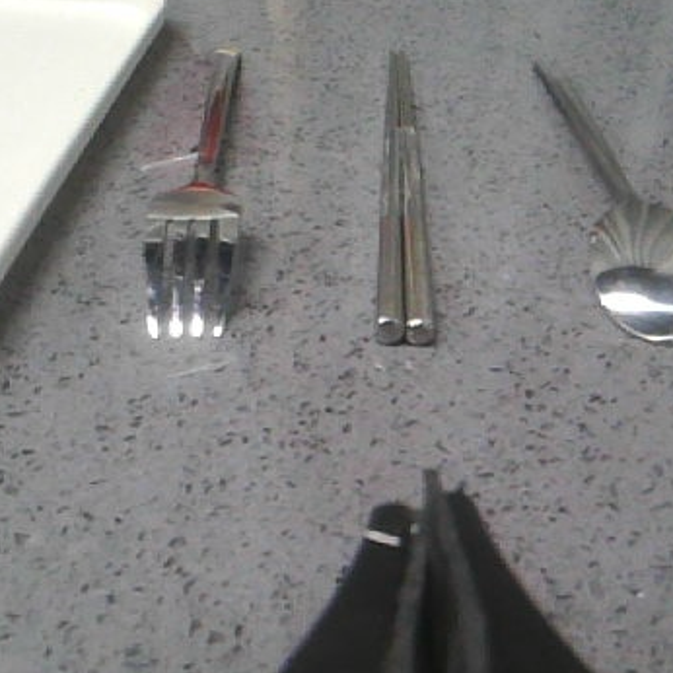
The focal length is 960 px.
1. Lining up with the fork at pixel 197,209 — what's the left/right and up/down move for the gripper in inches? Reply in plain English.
Needs 2.4 inches left and 0.3 inches up to point at the fork at pixel 197,209.
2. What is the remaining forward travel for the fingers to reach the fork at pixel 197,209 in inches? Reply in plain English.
Around 5.9 inches to go.
